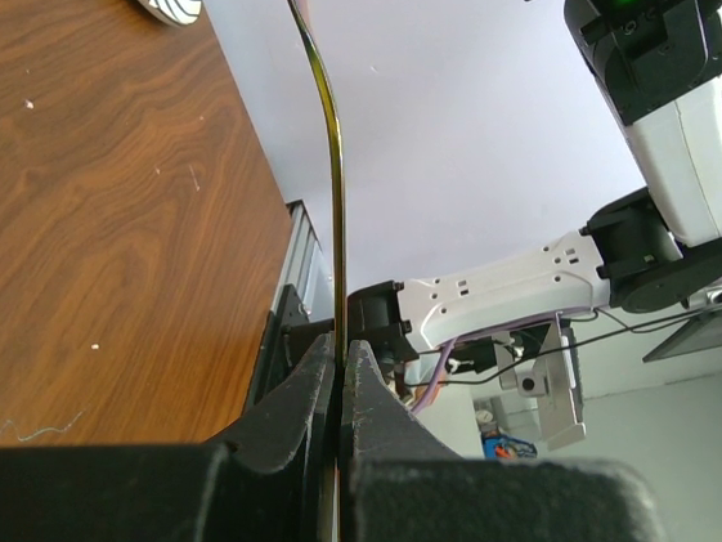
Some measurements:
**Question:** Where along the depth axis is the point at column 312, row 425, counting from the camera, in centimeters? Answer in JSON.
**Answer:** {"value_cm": 8.4}

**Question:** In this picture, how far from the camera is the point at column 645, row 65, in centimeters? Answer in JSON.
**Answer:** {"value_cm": 26.2}

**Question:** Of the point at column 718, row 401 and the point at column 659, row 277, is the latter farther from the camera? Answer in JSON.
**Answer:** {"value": false}

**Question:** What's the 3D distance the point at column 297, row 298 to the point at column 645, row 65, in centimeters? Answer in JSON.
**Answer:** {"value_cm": 47.1}

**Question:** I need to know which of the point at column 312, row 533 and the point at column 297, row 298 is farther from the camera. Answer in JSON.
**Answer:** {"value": "point at column 297, row 298"}

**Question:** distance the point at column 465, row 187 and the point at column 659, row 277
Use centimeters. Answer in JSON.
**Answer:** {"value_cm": 37.9}

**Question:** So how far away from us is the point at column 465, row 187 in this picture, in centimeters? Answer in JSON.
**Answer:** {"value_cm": 76.5}

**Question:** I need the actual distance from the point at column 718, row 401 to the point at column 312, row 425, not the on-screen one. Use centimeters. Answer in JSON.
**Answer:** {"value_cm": 372.3}

